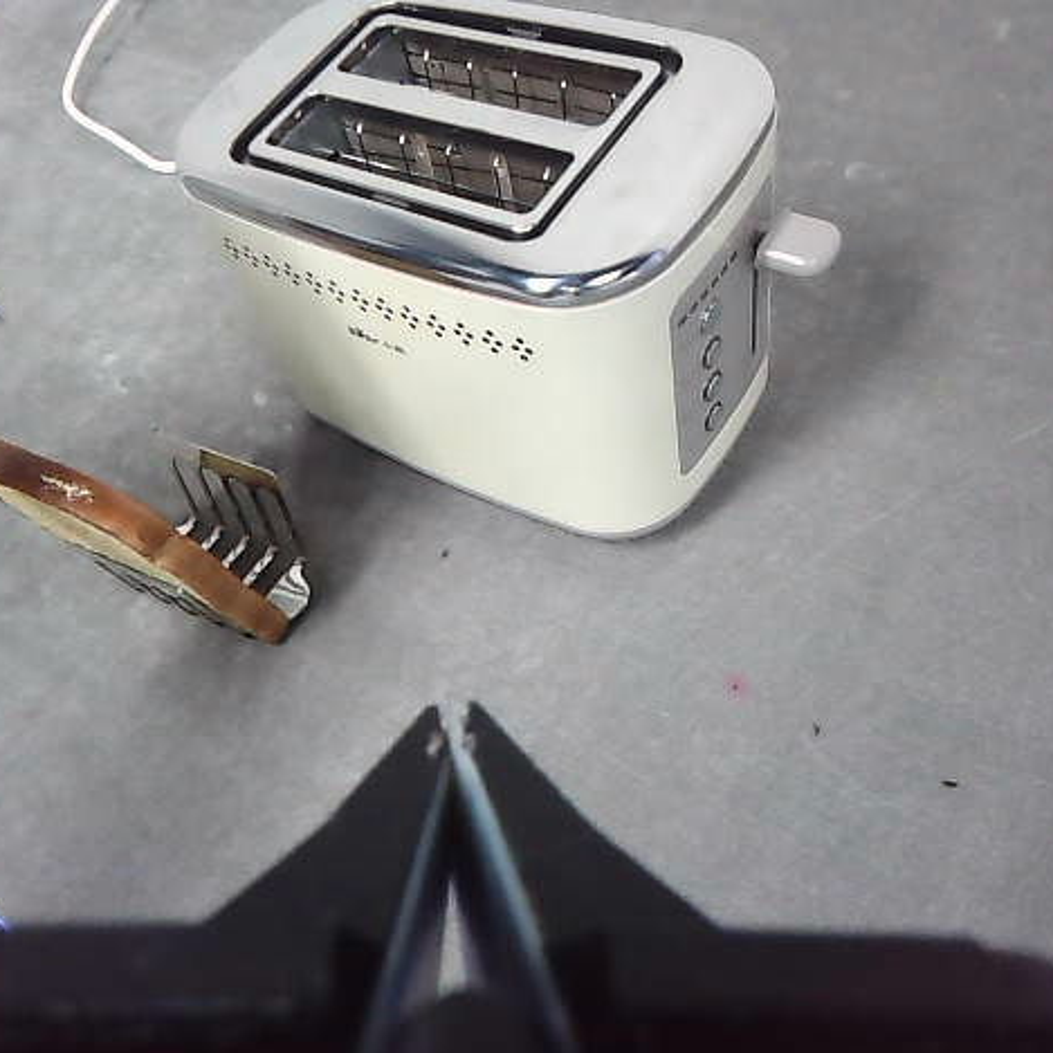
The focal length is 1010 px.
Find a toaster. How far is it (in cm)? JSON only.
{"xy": [481, 292], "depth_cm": 37.4}
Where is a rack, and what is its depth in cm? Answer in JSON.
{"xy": [245, 526], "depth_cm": 54.8}
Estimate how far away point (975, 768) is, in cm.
41.0
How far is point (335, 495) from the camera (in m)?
0.56
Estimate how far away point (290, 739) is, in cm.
48.6
